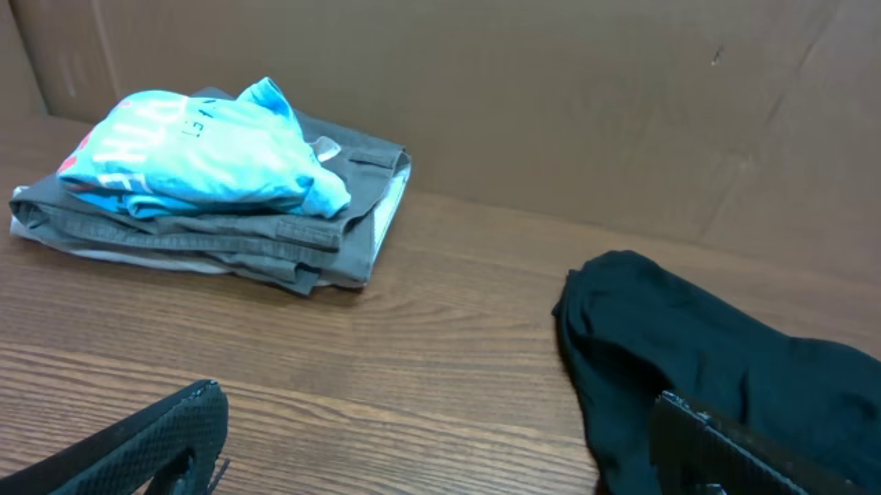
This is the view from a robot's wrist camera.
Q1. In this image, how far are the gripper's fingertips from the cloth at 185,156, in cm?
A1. 32.0 centimetres.

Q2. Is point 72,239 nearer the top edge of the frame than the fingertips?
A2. Yes.

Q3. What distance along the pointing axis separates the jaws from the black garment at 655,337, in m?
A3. 0.233 metres.

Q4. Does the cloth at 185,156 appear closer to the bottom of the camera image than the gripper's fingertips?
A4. No.

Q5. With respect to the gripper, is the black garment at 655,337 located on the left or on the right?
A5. Right.

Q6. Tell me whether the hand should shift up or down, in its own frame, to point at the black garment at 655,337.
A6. Down.

